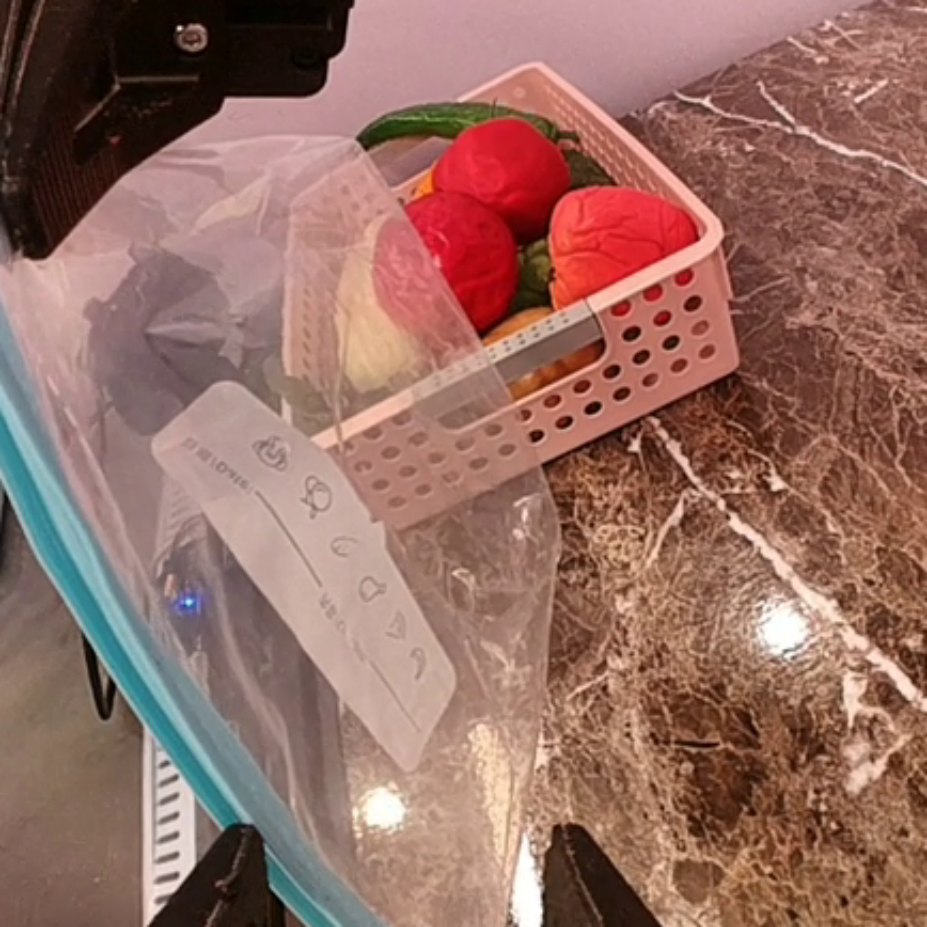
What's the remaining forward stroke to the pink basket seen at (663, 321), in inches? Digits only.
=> 9.0
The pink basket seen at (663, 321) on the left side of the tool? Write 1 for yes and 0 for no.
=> 0
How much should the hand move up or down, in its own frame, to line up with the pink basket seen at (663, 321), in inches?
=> up 1.0
